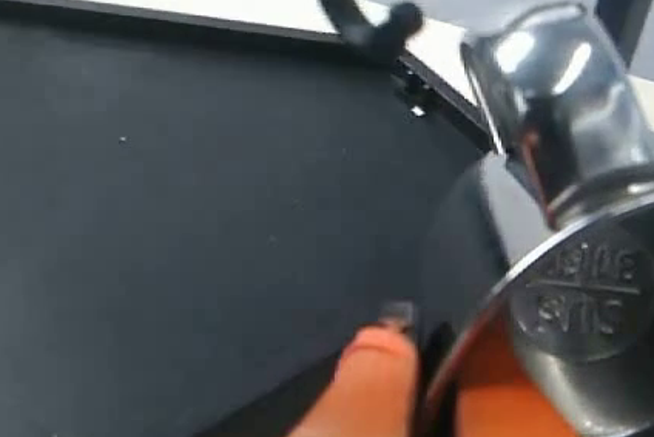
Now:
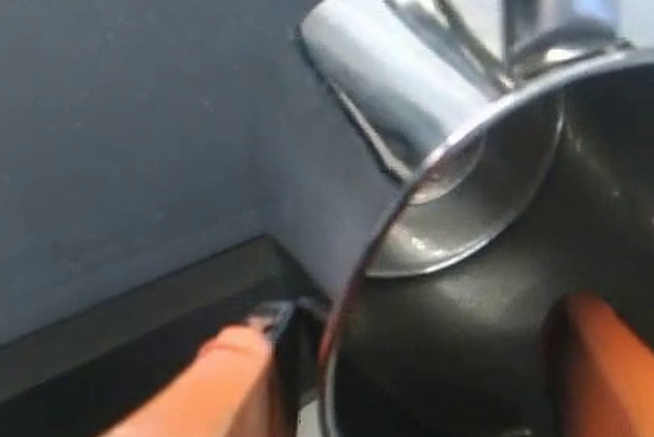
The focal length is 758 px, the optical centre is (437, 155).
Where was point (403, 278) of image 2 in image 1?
hidden
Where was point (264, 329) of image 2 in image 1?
on the gripper
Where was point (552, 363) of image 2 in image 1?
moved
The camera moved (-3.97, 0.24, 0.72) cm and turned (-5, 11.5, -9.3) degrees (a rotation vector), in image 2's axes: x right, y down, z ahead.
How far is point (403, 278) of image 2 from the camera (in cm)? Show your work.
Same point in image 1: hidden, so can't triangulate
Depth ≈ 15.5 cm
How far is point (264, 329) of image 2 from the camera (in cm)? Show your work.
Same point in image 1: it moves with the camera, so can't triangulate
Depth ≈ 10.2 cm
